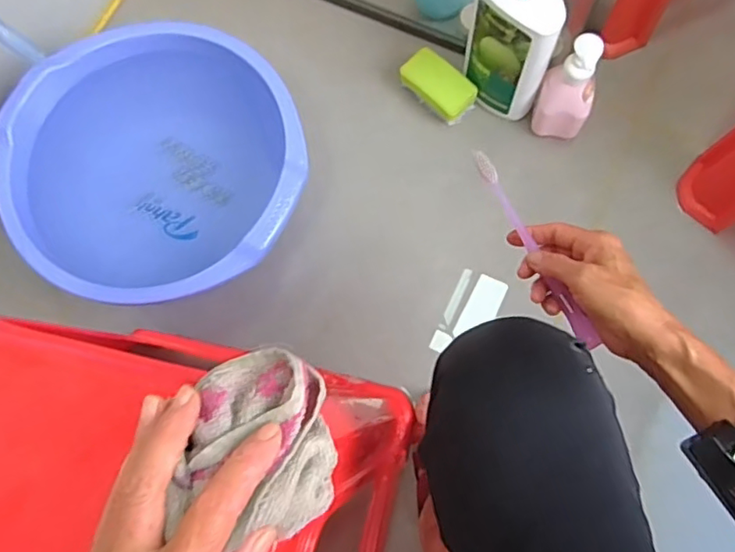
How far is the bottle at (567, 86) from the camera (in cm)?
76.0
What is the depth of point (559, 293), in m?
0.48
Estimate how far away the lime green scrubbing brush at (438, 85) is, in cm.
83.1
